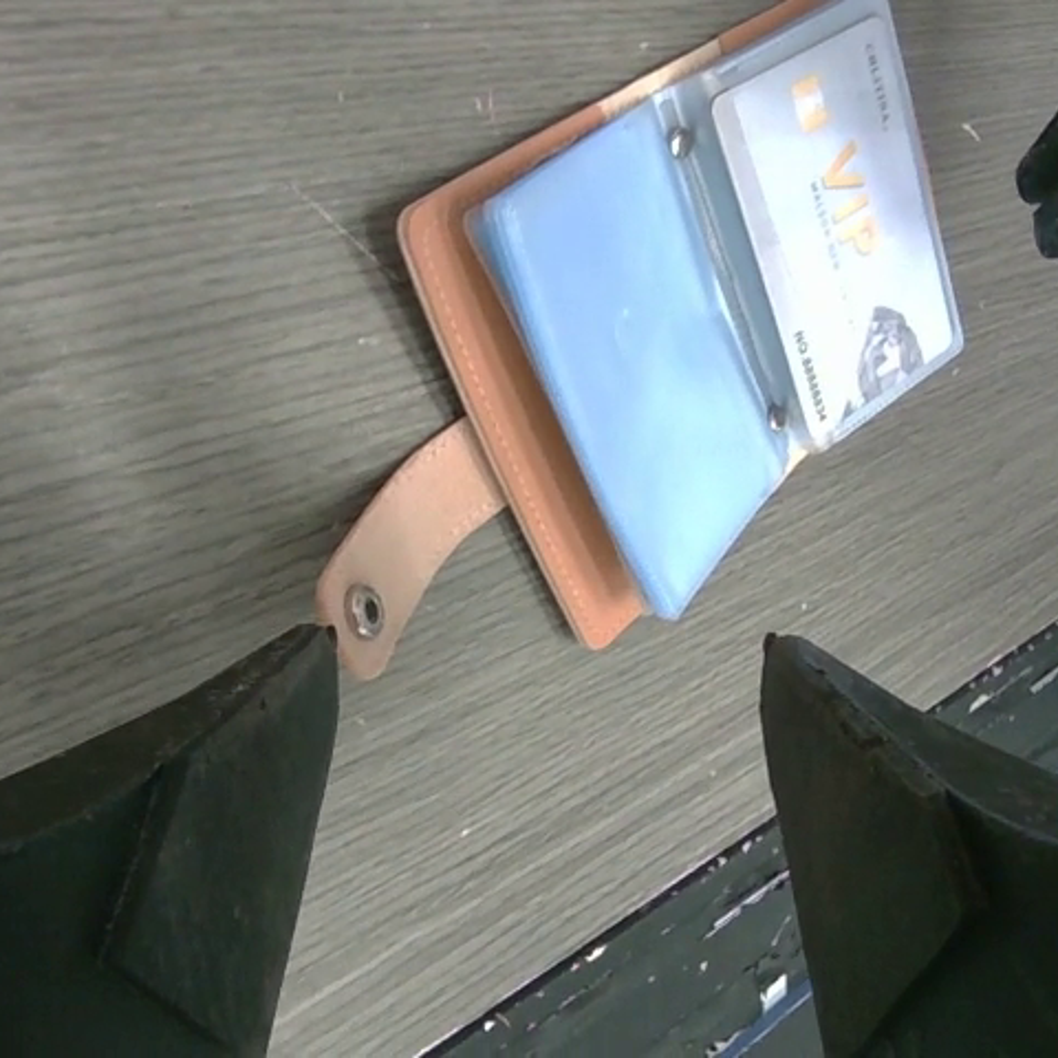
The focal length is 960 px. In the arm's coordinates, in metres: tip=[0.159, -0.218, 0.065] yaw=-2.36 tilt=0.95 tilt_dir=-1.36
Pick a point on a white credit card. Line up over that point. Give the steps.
White credit card: at (818, 144)
Going straight down, the gripper lands at: (392, 599)
Error right in the image ≈ 0.099 m
Error up in the image ≈ 0.099 m
Image right, in the arm's axes = (cos(yaw), sin(yaw)) = (cos(-2.36), sin(-2.36)) = (-0.710, -0.704)
Image up, in the arm's axes = (-sin(yaw), cos(yaw)) = (0.704, -0.710)
Move = error right × image right + error up × image up = 0.099 × (-0.710, -0.704) + 0.099 × (0.704, -0.710) = (-0.001, -0.140) m
New position = tip + move = (0.159, -0.218) + (-0.001, -0.140) = (0.158, -0.358) m
Length of the move = √((-0.001)² + (-0.140)²) = 0.140 m
Lined up to begin with (within 0.02 m)? 0.140 ≥ 0.02, so no
